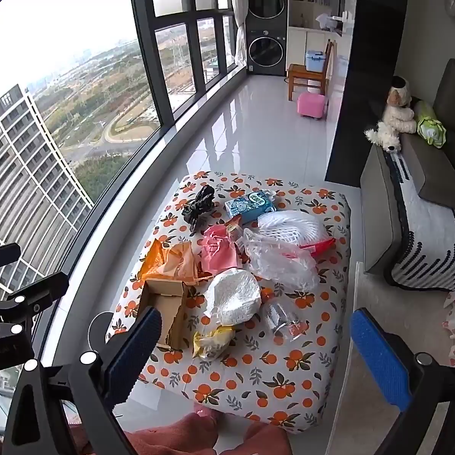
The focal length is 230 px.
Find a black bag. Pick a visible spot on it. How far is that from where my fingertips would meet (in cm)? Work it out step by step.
Where the fingertips would meet: at (256, 310), depth ≈ 12.9 cm
Black bag: at (199, 207), depth ≈ 59.2 cm
Ahead = object depth - fingertip depth = 59.2 - 12.9 = 46.3 cm
Right of the fingertips ≈ -14.5 cm
Down from the fingertips ≈ -13.6 cm
Distance = √(ahead² + right² + down²) = √(46.3² + (-14.5)² + (-13.6)²) = 50.4 cm
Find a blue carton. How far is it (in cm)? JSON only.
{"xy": [250, 206], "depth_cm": 59.6}
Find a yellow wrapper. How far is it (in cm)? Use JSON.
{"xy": [214, 341], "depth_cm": 40.9}
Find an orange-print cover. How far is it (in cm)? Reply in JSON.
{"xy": [256, 384], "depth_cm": 40.8}
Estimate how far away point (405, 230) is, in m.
0.833
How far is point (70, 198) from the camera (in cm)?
109.1
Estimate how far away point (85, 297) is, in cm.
106.1
